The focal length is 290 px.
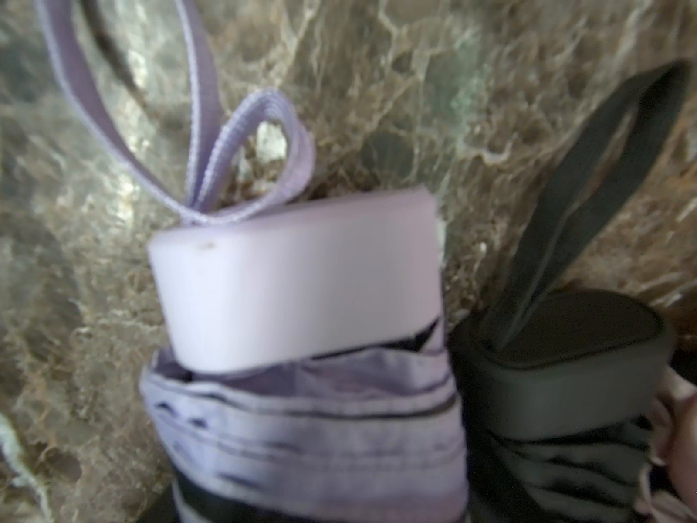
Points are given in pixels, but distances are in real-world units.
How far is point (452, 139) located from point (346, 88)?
0.028 meters

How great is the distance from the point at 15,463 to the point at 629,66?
0.644 ft

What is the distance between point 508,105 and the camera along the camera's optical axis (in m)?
0.072

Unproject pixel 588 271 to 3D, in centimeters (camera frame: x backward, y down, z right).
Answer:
(-10.3, 0.3, 7.9)

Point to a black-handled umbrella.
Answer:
(563, 362)

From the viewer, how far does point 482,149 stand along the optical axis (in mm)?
75

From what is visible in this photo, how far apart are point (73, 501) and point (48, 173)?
0.349ft

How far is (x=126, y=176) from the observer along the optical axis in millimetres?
58

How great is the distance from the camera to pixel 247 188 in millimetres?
65

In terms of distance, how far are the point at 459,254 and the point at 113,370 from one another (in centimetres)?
10.2

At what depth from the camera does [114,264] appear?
0.212ft

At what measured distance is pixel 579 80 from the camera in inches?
2.92

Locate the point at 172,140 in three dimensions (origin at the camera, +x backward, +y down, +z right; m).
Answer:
(-0.058, -0.023, -0.036)

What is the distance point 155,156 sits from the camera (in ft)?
0.190

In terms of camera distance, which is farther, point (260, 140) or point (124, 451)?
point (124, 451)

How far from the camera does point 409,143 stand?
0.230 ft

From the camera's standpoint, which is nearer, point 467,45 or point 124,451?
point 467,45
